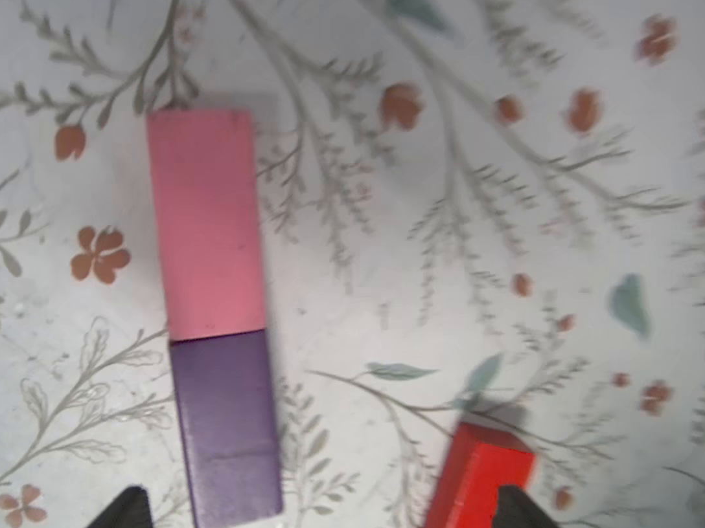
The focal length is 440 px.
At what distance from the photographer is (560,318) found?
18.4 cm

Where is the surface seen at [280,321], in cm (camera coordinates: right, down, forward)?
(-2.5, 1.8, 14.5)

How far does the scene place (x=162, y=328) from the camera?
0.437 feet

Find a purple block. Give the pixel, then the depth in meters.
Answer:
[228,430], 0.130 meters

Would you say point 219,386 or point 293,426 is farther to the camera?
point 293,426

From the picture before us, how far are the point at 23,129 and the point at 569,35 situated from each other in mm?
181

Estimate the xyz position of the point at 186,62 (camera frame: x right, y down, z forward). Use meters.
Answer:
(-0.049, -0.055, 0.123)

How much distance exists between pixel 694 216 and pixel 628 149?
0.05m

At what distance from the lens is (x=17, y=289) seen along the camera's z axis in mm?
118

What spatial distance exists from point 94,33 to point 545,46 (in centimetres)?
14.8

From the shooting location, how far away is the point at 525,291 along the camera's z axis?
175mm

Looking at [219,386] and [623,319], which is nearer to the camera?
[219,386]

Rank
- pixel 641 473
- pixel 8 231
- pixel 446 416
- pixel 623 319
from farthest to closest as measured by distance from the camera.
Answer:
pixel 641 473 → pixel 623 319 → pixel 446 416 → pixel 8 231

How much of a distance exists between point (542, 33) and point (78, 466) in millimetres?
207

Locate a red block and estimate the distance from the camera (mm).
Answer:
(465, 511), 166 mm

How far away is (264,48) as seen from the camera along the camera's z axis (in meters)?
0.13

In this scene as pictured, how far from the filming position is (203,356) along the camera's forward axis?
0.12m

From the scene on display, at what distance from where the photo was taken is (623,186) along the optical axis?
0.18 metres

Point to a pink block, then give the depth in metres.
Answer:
(204, 223), 0.118 metres

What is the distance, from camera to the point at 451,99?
0.15 metres
